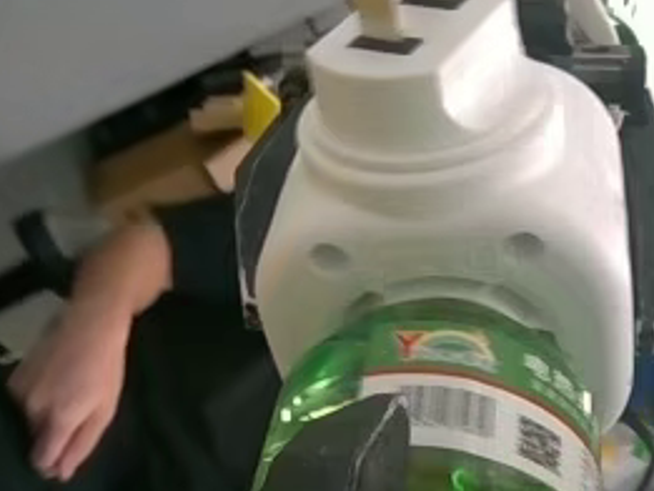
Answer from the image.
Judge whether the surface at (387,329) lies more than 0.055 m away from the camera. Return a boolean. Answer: true
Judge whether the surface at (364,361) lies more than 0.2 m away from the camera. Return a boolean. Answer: false
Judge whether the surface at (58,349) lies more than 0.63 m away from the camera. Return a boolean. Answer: true
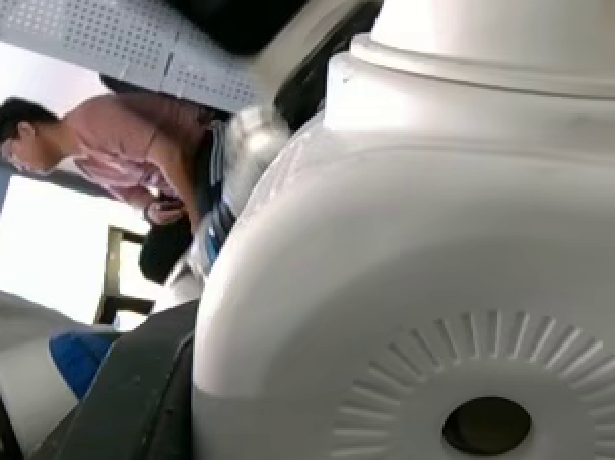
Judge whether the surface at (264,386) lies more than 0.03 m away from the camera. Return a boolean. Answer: true
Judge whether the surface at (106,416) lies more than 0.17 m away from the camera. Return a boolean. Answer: false
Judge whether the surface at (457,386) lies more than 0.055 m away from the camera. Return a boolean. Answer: true
